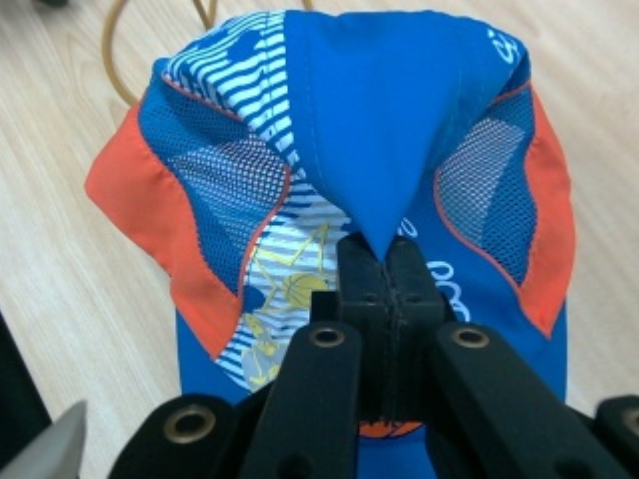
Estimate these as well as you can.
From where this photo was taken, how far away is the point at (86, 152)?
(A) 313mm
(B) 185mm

A

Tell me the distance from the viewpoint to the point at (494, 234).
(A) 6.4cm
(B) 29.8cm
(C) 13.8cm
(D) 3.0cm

C

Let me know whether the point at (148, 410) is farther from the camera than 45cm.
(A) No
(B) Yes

A

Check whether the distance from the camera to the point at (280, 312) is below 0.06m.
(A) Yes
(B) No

B

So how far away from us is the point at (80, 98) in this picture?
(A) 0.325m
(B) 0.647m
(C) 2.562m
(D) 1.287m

A

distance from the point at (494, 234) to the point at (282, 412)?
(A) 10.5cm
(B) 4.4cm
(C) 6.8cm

A

